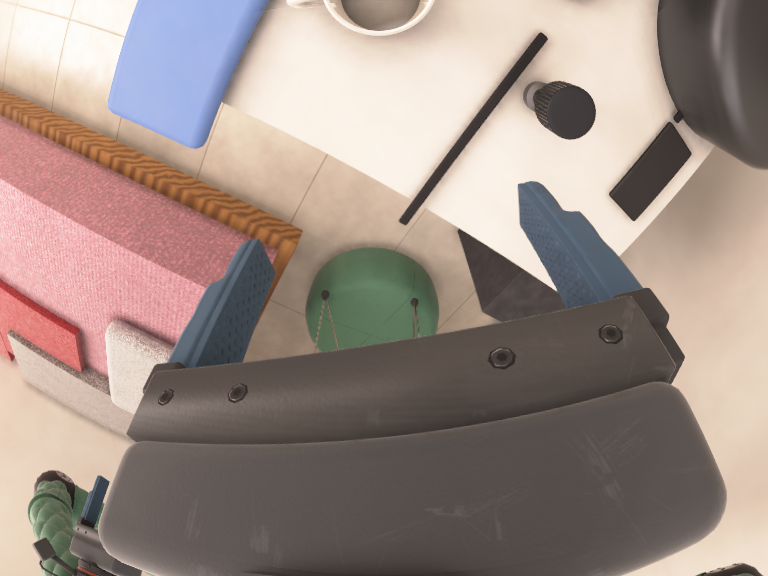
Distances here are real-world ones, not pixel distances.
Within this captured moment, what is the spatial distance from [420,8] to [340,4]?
0.257 feet

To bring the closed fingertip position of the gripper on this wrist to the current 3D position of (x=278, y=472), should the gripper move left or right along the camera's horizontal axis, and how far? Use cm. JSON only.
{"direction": "left", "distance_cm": 1.8}

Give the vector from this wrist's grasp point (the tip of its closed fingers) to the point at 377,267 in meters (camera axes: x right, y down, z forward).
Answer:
(-0.024, -0.047, 1.119)

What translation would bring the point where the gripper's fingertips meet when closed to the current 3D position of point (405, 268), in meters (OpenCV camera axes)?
(0.075, -0.045, 1.158)

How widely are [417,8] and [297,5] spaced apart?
11.9cm

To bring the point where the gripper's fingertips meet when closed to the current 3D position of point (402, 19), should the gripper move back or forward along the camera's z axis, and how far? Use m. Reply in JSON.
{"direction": "forward", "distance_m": 0.143}

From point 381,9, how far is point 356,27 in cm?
8.9

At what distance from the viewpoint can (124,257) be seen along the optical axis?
835 mm

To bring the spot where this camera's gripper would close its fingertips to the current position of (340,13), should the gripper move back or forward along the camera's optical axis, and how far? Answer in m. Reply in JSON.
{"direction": "forward", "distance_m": 0.096}

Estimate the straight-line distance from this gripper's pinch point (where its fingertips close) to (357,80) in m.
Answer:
0.272

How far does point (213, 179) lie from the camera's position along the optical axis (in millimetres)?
1199

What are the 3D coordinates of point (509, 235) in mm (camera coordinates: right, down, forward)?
(165, -69, 458)

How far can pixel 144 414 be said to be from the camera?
0.067 metres

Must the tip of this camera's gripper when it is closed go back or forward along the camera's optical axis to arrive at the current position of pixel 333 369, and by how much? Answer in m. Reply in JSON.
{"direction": "back", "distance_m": 0.084}

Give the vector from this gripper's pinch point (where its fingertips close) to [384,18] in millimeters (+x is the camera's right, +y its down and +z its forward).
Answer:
(-1, -242, 142)

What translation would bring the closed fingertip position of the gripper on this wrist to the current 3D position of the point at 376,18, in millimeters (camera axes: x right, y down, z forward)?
(-9, -242, 142)

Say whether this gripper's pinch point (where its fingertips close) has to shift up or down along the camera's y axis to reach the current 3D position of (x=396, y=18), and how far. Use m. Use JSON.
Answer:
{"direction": "up", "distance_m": 0.242}

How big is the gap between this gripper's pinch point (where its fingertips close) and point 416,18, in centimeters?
20.3

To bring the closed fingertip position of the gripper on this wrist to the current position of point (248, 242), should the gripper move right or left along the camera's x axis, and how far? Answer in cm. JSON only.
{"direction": "left", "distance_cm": 6.1}

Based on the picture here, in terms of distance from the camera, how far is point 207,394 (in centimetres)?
6.8
